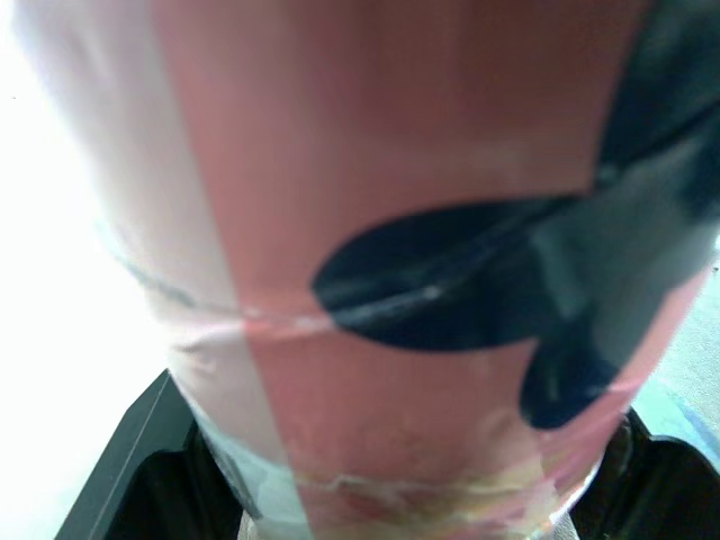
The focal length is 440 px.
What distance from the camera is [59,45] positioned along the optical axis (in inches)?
1.92

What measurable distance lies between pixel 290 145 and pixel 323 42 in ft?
0.034

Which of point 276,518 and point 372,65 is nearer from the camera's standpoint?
point 372,65

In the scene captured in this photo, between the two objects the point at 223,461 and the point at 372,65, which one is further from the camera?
the point at 223,461

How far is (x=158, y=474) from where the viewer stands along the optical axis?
6.2cm

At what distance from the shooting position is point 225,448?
62 millimetres

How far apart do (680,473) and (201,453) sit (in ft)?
0.222

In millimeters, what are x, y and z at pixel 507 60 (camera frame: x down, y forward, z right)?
(-21, 44, 15)

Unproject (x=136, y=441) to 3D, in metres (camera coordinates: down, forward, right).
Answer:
(0.024, 0.062, -0.032)

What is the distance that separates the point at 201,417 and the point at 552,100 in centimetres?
6.0

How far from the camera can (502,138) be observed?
1.86 inches

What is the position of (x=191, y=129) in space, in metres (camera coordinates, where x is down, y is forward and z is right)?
(-0.015, 0.047, -0.018)

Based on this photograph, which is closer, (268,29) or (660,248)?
(268,29)

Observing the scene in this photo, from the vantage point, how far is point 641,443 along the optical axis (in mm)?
62

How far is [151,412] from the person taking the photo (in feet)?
0.217

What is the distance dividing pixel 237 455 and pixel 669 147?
69 mm

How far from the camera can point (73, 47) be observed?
0.158ft

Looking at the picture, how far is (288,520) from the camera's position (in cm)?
6.3

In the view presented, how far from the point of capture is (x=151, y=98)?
0.153 ft

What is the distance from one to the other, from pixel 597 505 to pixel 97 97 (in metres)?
0.090
